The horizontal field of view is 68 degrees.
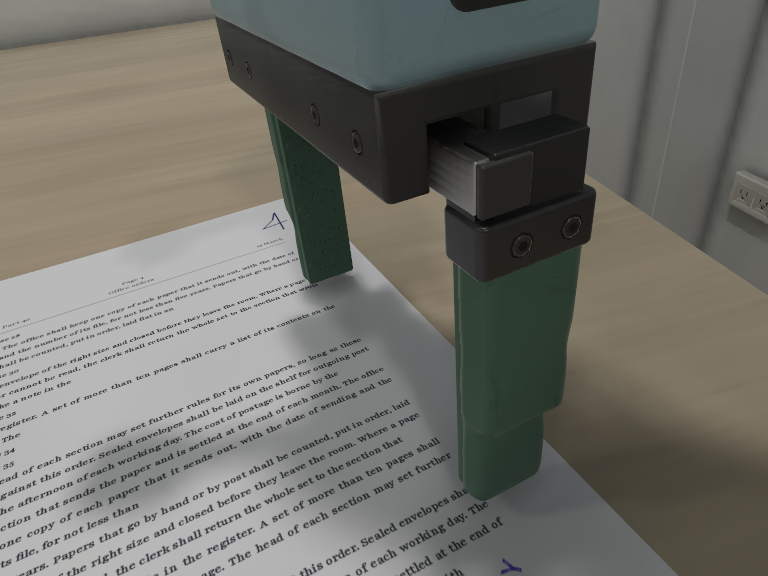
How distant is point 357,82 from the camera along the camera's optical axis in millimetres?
94

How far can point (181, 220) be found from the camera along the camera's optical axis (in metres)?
0.316

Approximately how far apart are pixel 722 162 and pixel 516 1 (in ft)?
4.307

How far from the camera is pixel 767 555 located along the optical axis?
0.455 ft

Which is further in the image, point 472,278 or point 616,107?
point 616,107

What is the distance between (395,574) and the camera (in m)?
0.143

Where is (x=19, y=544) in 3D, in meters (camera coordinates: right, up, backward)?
(-0.101, -0.071, -0.159)

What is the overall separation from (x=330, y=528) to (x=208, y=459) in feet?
0.156

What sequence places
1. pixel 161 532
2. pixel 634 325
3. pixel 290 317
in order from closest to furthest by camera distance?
pixel 161 532
pixel 634 325
pixel 290 317

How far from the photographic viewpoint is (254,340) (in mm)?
223

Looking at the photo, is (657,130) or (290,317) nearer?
(290,317)

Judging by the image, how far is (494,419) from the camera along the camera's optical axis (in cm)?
12.3

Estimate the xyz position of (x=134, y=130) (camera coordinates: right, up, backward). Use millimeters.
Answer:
(-199, 125, -454)

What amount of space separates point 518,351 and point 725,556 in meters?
0.081

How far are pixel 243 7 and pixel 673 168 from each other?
1.212m

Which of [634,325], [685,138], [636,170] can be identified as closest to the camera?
[634,325]

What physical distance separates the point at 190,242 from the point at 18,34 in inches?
29.28

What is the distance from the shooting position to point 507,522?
0.152 meters

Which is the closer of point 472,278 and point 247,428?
point 472,278

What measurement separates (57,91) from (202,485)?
1.840 feet

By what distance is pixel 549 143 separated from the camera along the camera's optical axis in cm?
9.3

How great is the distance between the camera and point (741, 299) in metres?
0.218

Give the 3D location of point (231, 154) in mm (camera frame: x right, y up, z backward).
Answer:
(-105, 92, -392)
